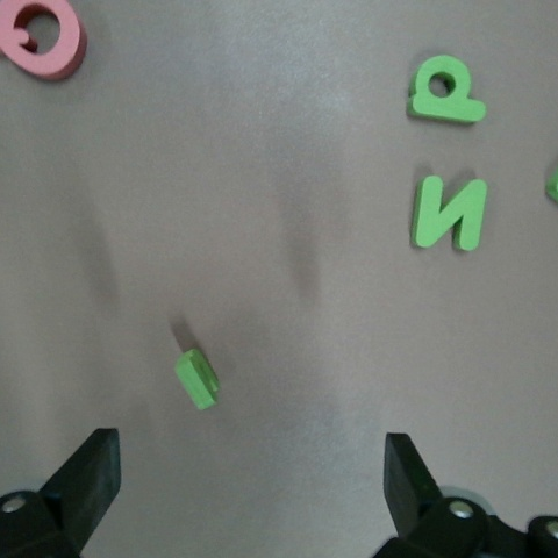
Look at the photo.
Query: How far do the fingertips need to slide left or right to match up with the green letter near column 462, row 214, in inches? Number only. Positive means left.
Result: -3.6
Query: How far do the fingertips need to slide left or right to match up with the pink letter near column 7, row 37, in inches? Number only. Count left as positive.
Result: 3.9
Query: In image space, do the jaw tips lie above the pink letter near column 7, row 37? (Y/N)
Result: N.
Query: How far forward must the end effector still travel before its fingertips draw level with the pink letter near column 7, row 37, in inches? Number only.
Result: 1.0
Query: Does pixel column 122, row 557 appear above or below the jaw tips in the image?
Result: Below.
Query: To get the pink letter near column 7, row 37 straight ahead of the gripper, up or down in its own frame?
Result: up
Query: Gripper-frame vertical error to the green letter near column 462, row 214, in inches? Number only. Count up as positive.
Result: 3.5
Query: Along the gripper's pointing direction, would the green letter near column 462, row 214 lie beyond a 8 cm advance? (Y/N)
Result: N.
